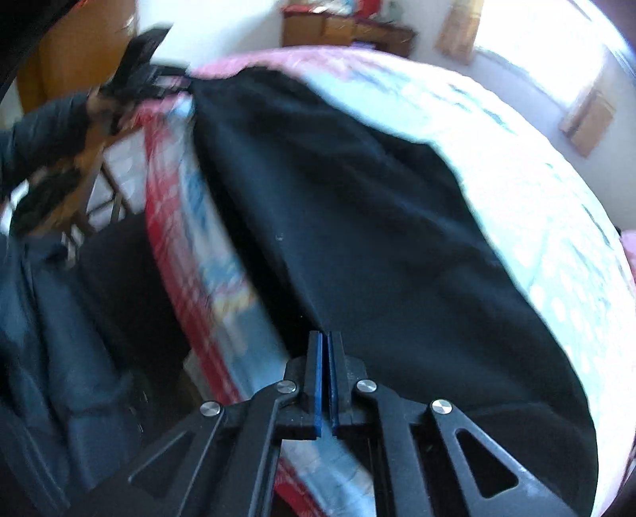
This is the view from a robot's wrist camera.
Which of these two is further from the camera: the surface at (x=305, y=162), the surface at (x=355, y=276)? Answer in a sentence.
Of the pair the surface at (x=305, y=162) and the surface at (x=355, y=276), the one farther out is the surface at (x=305, y=162).
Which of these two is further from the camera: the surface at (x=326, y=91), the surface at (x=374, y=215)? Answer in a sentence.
Of the pair the surface at (x=326, y=91) and the surface at (x=374, y=215), the one farther out is the surface at (x=326, y=91).
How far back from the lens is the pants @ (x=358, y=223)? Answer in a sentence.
Along the camera's viewing axis, the pants @ (x=358, y=223) is 186 millimeters out.
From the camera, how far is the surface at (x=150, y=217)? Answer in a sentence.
Relative to the camera, the surface at (x=150, y=217) sits at a depth of 210 millimeters.
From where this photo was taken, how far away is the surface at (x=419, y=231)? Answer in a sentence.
Along the camera's viewing axis, the surface at (x=419, y=231) is 183 millimeters out.
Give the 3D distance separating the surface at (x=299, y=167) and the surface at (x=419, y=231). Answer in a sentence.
The distance of the surface at (x=299, y=167) from the surface at (x=419, y=231) is about 117 millimeters.
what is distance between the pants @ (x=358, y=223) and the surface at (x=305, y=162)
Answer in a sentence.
The segment joining the pants @ (x=358, y=223) and the surface at (x=305, y=162) has a length of 78 millimeters.
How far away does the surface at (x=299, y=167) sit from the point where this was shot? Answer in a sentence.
The distance between the lens and the surface at (x=299, y=167) is 203 millimeters.
